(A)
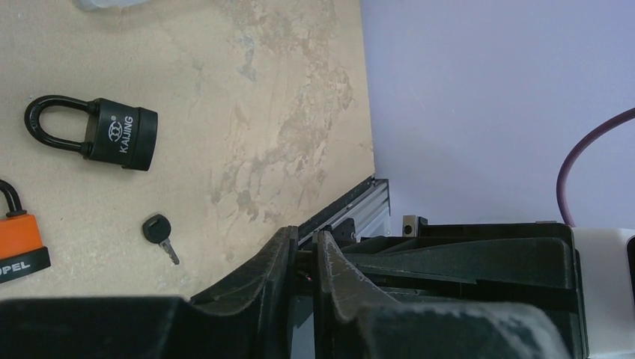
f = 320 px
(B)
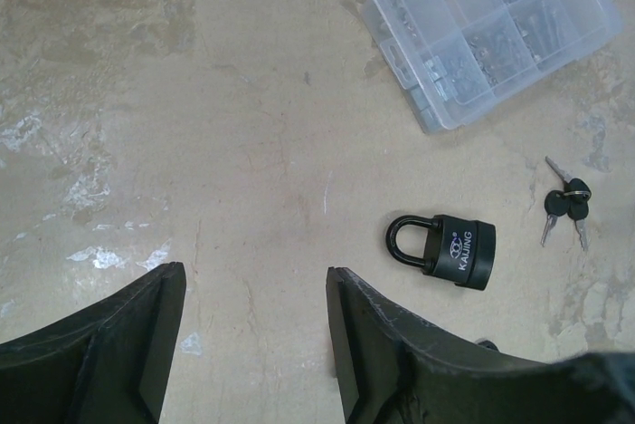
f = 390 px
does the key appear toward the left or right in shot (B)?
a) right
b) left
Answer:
a) right
